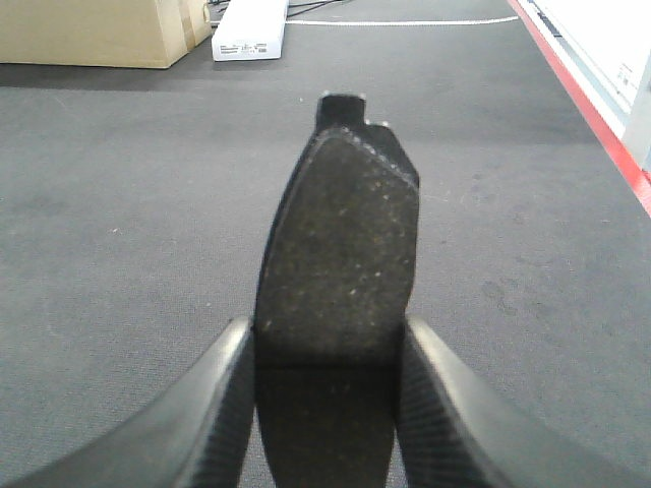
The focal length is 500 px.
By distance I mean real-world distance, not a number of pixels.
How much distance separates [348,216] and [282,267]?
18mm

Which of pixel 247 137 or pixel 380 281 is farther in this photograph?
pixel 247 137

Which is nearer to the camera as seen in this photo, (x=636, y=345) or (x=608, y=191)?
(x=636, y=345)

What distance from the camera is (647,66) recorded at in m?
0.670

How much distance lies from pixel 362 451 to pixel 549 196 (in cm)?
56.2

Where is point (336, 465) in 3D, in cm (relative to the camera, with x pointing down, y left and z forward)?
(5.6, -0.3, 11.9)

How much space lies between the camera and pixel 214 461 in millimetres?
77

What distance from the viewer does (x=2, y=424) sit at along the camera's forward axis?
0.388 m

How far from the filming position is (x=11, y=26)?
102.8 cm

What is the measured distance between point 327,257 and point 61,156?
29.41 inches

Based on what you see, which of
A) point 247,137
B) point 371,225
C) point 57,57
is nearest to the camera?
point 371,225

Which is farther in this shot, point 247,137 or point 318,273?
point 247,137

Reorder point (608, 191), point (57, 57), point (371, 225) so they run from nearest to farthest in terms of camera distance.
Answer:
point (371, 225)
point (608, 191)
point (57, 57)

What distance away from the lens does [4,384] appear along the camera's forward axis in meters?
0.418

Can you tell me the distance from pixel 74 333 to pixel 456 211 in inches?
16.53

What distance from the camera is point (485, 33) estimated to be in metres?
1.145

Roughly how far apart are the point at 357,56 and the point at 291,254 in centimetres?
101.6

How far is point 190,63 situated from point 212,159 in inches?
17.04

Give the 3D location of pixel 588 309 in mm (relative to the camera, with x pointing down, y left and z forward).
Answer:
(75, -239, 458)

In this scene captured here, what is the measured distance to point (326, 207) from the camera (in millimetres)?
109

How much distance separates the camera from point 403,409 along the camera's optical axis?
10.9 centimetres

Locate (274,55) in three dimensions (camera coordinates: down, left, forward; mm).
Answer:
(-360, 106, 1053)

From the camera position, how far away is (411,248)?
0.362ft
